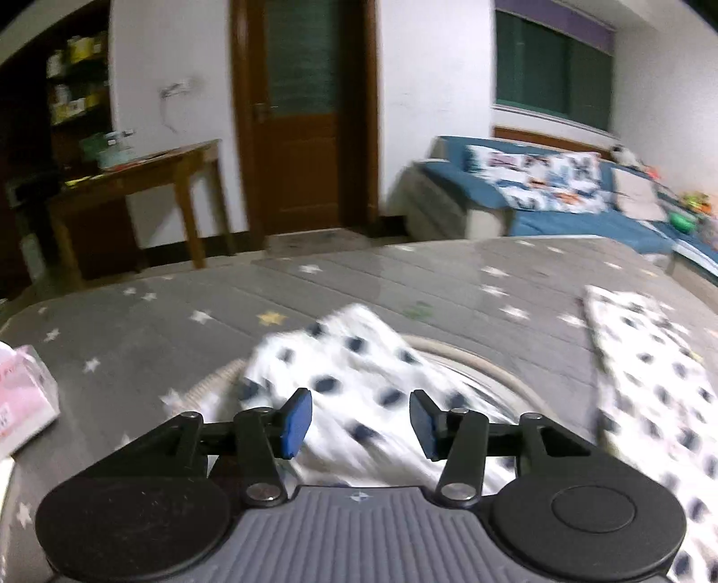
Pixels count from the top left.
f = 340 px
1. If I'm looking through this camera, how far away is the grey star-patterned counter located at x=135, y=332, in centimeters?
approx. 32 centimeters
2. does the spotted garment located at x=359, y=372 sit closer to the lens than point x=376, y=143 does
yes
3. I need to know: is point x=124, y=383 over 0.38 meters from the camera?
no
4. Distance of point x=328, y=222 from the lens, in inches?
approx. 94 inches
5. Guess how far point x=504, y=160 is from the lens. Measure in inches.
approx. 72 inches
